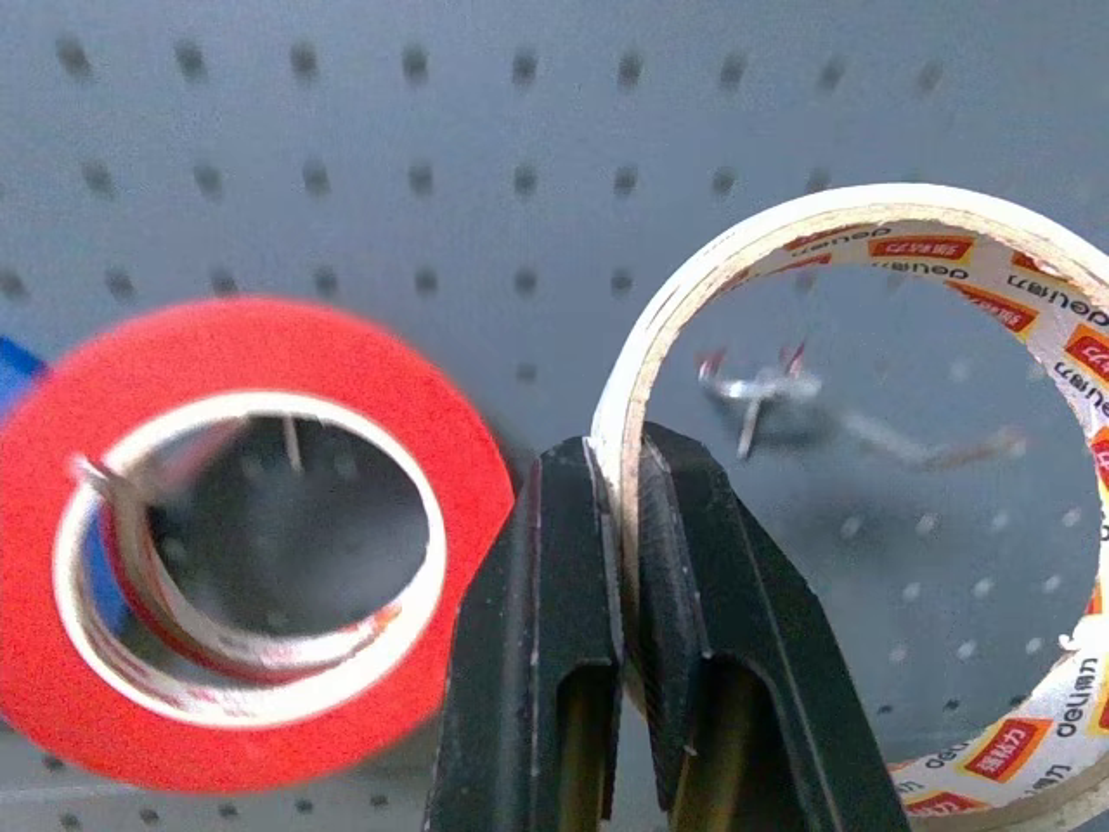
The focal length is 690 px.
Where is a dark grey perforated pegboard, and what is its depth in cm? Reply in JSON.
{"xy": [482, 177], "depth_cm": 16.2}
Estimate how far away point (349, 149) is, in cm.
15.7
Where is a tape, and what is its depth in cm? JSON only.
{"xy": [179, 371], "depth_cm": 13.2}
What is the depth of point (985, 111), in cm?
17.1
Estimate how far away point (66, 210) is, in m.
0.155
